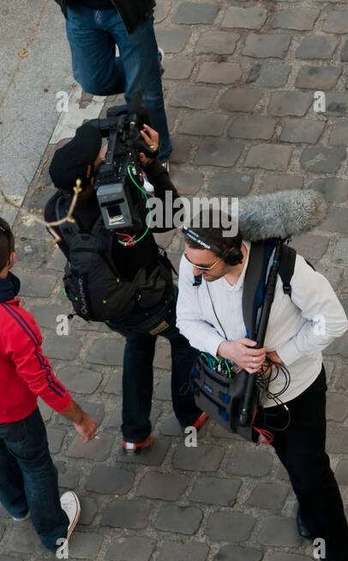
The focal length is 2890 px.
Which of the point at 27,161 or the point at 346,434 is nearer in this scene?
the point at 346,434

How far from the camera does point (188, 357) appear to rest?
13801 mm

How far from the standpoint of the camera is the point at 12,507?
1419 centimetres

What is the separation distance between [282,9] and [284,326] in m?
6.70

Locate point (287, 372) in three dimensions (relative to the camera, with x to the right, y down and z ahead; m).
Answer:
(0.45, 0.37, 11.52)

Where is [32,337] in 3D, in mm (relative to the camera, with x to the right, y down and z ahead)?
(-589, 235, 12007)

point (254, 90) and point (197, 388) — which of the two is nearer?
point (197, 388)

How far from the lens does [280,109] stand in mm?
16972

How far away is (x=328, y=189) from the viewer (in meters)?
16.1

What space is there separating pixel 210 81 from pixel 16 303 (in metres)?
5.52

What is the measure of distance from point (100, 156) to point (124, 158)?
4.2 inches

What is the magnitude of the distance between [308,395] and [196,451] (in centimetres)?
291

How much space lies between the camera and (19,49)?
729 inches

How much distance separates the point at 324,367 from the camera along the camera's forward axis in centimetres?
1466

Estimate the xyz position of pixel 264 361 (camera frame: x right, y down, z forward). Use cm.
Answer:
(36, 32, 1142)

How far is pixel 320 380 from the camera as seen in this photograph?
11.8 metres

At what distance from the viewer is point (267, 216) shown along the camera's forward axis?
1129 cm

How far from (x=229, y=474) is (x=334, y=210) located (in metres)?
2.17

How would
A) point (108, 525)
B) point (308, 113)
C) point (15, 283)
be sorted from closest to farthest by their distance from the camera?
point (15, 283)
point (108, 525)
point (308, 113)

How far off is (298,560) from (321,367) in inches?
79.5

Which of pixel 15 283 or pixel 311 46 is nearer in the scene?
pixel 15 283

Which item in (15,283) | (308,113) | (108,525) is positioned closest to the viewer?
(15,283)

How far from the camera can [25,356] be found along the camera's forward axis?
39.3 ft
